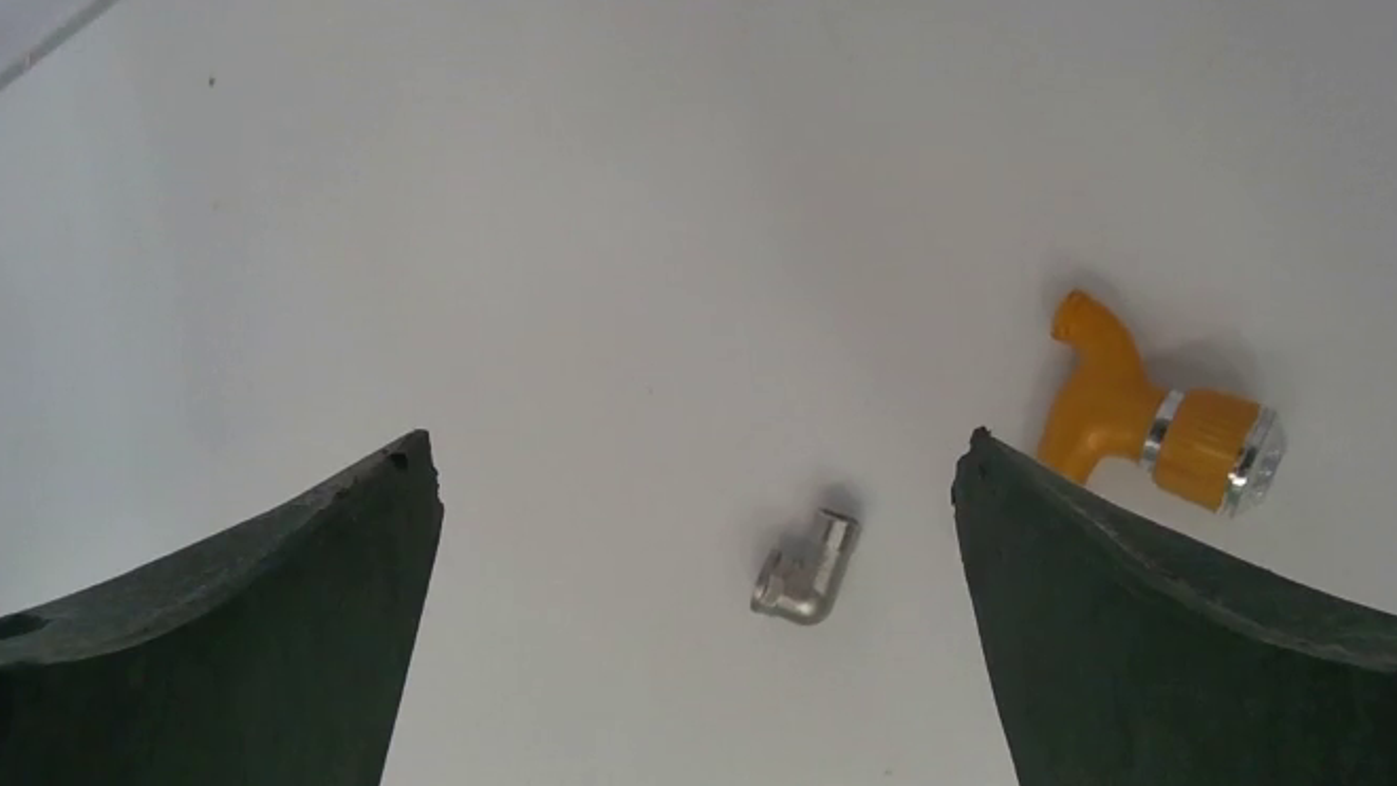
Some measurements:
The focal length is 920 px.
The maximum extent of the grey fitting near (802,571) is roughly 0.045 m.
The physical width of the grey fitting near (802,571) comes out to 0.029 m.
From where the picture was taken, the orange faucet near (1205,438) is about 0.288 m away.
